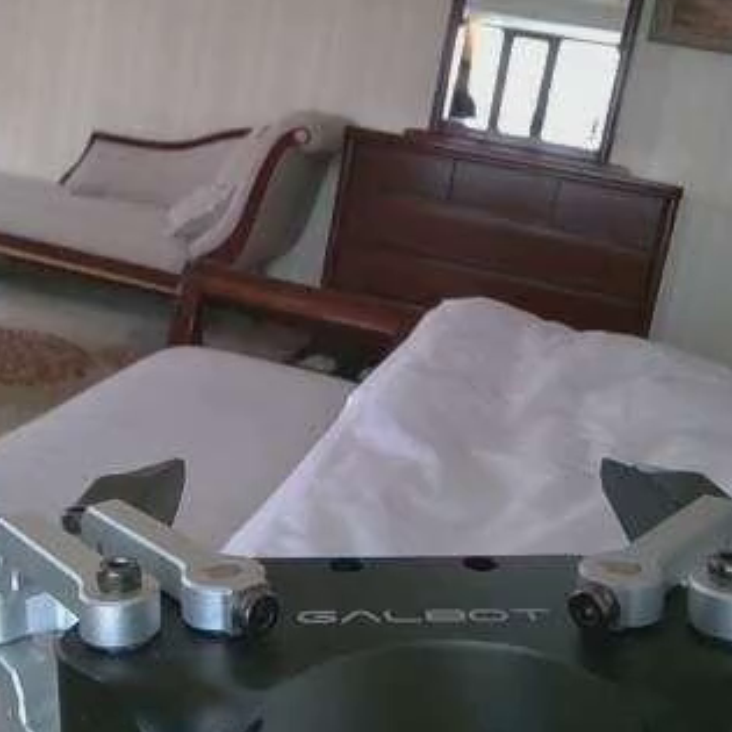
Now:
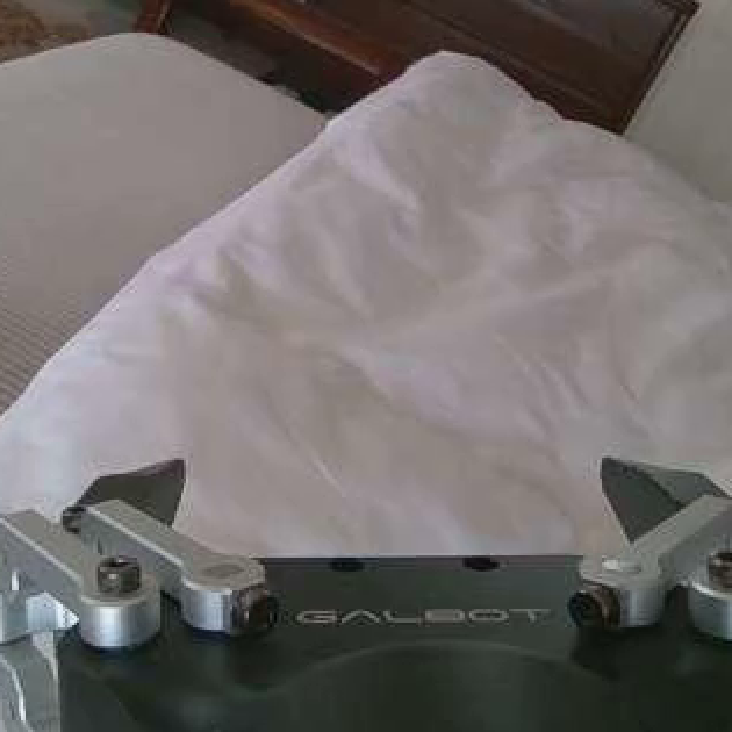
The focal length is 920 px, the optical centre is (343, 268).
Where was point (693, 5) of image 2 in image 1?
[678, 191]
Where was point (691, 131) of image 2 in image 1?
[717, 302]
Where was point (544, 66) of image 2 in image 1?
[557, 278]
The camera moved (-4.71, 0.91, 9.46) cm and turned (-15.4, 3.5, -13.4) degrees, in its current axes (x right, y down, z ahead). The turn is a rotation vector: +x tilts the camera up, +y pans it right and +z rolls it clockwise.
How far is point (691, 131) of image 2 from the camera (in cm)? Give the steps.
Same point in image 1: (717, 302)
Lens distortion: small
Without the rotation = (717, 302) rotated by (15.4, -3.5, 13.4) degrees = (669, 135)
Shift in x = 669 - 691 = -22 px
Pixels from centre = 669 - 343 = 326 px
Depth = (focal length × move right - pixels from centre × move ahead) / shift = (920 × (-4.71) - 326 × 9.46) / (-22) = (-4333.2 - 3083.96) / (-22) = -7417.16 / (-22) = 337.1 cm
